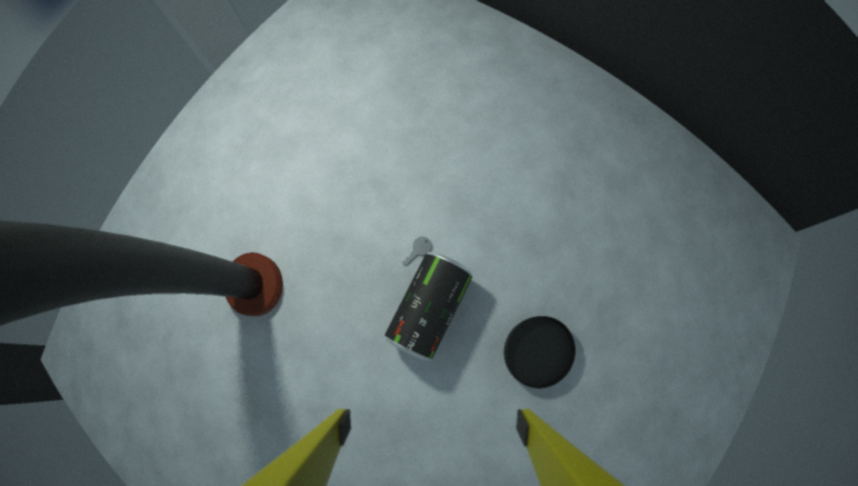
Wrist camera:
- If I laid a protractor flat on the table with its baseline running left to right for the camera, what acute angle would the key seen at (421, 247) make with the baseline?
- 60 degrees.
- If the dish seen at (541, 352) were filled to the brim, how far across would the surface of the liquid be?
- 0.093 m.
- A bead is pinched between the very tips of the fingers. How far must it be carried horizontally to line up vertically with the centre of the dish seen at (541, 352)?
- 0.139 m.
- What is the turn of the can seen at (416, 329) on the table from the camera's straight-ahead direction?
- 30 degrees.
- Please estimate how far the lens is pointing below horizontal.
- 77 degrees.
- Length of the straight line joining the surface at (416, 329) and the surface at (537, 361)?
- 0.176 m.
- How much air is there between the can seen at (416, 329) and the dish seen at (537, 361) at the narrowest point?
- 0.077 m.
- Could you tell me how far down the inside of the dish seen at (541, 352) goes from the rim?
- 0.016 m.
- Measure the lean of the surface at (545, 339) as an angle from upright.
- 90 degrees.
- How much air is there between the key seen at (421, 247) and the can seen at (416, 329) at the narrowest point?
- 0.014 m.
